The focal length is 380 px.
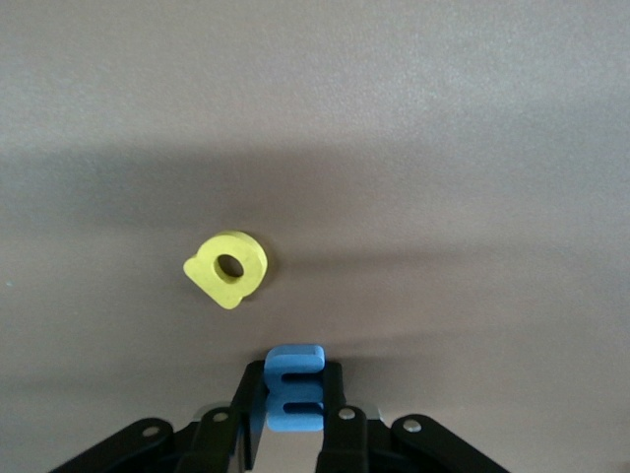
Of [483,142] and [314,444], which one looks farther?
[314,444]

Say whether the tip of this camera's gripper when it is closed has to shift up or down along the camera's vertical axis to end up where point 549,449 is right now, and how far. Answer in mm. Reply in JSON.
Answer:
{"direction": "down", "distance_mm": 31}

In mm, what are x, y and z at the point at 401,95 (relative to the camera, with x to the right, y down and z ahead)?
(28, -49, 129)

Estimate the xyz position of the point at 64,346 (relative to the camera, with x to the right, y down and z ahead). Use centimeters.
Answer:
(-10.4, 4.3, 15.5)

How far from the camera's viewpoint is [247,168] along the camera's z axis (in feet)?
0.445

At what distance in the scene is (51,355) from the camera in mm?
156

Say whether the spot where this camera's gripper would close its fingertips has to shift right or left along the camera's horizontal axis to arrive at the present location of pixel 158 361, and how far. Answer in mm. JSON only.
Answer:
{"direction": "left", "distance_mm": 55}

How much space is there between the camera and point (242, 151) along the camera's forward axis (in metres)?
0.134

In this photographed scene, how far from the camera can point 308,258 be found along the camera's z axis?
0.475 ft

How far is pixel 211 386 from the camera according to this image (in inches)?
6.30

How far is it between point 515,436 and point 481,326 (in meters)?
0.058

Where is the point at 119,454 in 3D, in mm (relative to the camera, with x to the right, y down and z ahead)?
(-52, 56, 99)

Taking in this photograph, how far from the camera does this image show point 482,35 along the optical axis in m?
0.124

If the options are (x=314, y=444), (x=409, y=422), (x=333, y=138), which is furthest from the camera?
(x=314, y=444)

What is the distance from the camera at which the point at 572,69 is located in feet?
0.416

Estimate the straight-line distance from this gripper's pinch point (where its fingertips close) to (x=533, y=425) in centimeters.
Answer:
10.6

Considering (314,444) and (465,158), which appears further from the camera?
(314,444)

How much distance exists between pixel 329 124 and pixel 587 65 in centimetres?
8.8

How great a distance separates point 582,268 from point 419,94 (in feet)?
0.302

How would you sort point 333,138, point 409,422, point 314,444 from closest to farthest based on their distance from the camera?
point 409,422, point 333,138, point 314,444

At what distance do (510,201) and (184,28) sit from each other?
0.127 m

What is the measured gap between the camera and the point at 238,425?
0.379 ft

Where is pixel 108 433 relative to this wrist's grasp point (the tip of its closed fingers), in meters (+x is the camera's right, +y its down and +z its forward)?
(-0.082, 0.022, 0.002)

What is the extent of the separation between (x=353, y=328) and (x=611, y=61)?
0.423 ft

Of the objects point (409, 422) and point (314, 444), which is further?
point (314, 444)

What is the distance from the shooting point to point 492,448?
16.9 cm

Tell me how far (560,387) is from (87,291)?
198 mm
